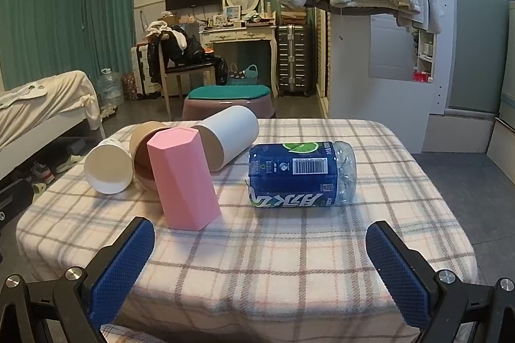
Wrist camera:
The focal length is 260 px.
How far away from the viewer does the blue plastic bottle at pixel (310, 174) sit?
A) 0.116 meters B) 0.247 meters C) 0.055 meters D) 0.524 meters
B
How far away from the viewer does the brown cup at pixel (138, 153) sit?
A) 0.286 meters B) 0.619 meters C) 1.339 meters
A
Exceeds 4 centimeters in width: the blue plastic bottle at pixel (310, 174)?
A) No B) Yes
B
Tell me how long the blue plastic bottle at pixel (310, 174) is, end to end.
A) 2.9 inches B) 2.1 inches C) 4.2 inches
C
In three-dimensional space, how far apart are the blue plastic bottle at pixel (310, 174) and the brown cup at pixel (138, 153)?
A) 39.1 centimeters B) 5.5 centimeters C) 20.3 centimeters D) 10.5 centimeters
C
